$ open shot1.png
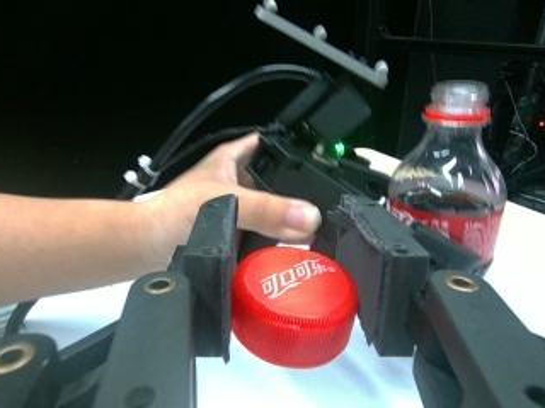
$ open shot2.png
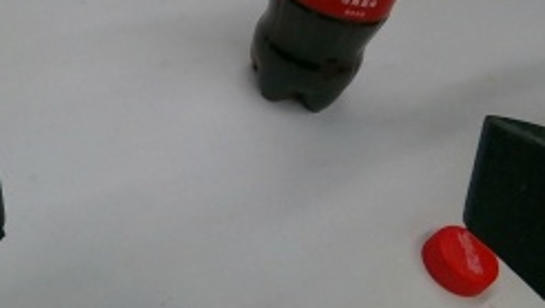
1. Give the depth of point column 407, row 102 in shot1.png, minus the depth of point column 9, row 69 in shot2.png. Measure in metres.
1.359 m
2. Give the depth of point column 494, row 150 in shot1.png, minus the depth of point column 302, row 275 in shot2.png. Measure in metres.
1.699 m
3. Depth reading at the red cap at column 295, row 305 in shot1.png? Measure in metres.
0.081 m
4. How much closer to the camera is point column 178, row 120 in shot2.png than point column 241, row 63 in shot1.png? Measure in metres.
1.066 m
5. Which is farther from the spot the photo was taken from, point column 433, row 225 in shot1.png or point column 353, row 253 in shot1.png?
point column 433, row 225 in shot1.png
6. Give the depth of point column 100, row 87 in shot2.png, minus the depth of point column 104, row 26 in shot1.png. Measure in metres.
-0.716 m
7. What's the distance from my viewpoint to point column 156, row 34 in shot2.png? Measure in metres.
0.284 m
